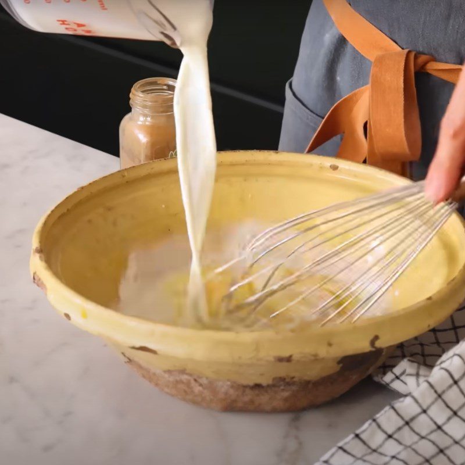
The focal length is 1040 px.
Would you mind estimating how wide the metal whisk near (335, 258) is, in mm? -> Probably around 82 mm.
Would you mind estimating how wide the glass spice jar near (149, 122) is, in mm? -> Probably around 43 mm.
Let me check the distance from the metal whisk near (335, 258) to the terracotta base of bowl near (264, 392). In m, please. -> About 0.164 m, straight-line.
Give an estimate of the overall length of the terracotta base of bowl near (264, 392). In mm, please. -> Around 152 mm long.
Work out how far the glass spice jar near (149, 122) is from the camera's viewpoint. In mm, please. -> Depth: 857 mm.
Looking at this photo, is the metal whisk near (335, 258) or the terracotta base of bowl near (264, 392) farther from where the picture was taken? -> The metal whisk, I'd say.
